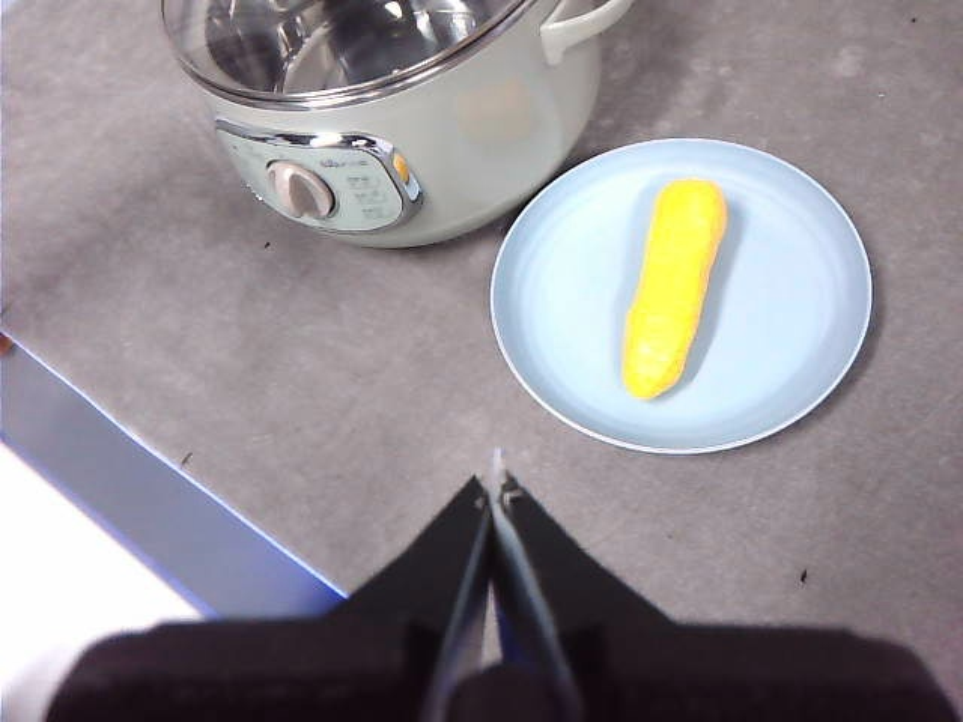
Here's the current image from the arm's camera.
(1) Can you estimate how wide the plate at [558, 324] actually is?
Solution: 200 mm or so.
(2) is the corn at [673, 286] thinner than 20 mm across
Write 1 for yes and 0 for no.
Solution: 0
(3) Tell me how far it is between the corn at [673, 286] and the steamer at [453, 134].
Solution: Roughly 139 mm.
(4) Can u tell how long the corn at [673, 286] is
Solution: It comes to about 128 mm.
